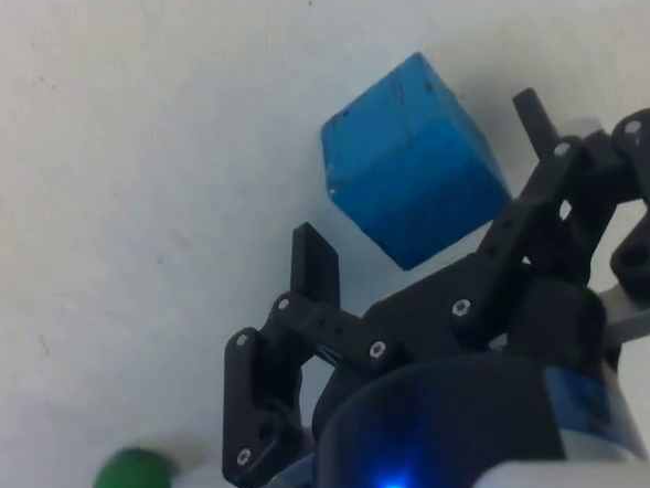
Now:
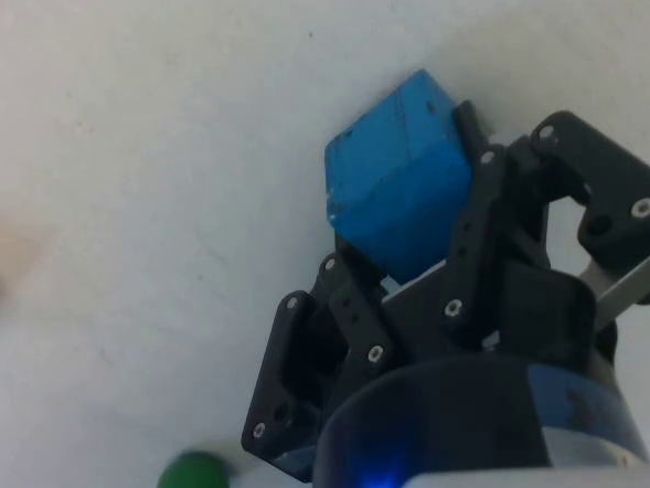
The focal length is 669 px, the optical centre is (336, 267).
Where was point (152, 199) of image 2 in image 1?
[116, 171]
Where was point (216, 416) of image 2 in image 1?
[163, 412]
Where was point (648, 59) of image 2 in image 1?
[649, 61]
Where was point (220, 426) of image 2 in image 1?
[166, 423]
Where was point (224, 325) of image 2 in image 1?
[182, 314]
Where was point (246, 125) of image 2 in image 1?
[229, 97]
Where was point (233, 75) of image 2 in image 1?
[220, 40]
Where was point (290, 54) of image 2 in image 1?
[286, 23]
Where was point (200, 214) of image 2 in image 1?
[167, 192]
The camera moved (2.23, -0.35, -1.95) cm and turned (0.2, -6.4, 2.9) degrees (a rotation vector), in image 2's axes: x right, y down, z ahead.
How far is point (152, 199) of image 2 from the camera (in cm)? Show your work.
Same point in image 1: (116, 171)
Lens distortion: small
Corrected for the turn = (116, 171) rotated by (-0.2, 6.4, -2.9) degrees = (192, 185)
Parallax in x = 192 - 152 = 40 px
Pixels from centre = 192 - 336 = -144 px
Depth = (focal length * move right - pixels from centre * move ahead) / parallax = (669 * 2.23 - (-144) * (-1.95)) / 40 = (1491.87 - 280.8) / 40 = 1211.07 / 40 = 30.3 cm
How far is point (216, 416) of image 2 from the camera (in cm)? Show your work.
Same point in image 1: (163, 412)
Lens distortion: small
Corrected for the turn = (163, 412) rotated by (-0.2, 6.4, -2.9) degrees = (248, 418)
Parallax in x = 248 - 216 = 32 px
Pixels from centre = 248 - 336 = -88 px
Depth = (focal length * move right - pixels from centre * move ahead) / parallax = (669 * 2.23 - (-88) * (-1.95)) / 32 = (1491.87 - 171.6) / 32 = 1320.27 / 32 = 41.3 cm
